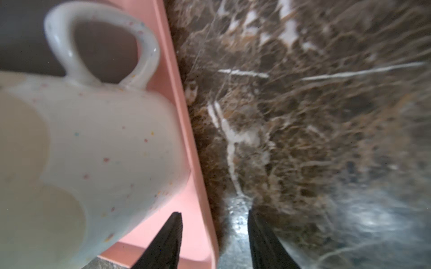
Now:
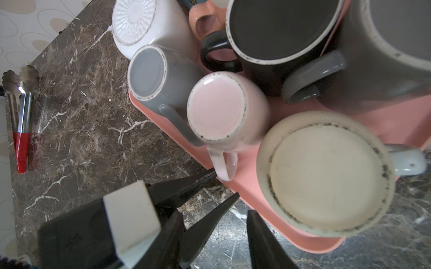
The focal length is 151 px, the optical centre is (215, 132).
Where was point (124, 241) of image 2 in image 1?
out of view
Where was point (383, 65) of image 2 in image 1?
moved
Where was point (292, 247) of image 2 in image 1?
out of view
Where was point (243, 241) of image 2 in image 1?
out of view
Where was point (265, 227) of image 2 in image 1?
moved
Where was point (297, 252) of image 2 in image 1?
out of view
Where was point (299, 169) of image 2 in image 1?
out of view
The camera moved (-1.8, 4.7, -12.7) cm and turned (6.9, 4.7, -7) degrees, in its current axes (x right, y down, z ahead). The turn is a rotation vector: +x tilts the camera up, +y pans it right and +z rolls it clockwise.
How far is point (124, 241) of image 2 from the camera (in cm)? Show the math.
Match in image 1: out of view, so can't triangulate
Estimated depth ≈ 7.1 cm
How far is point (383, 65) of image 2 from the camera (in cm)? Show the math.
Match in image 1: it moved, so can't triangulate
Estimated depth ≈ 8.1 cm
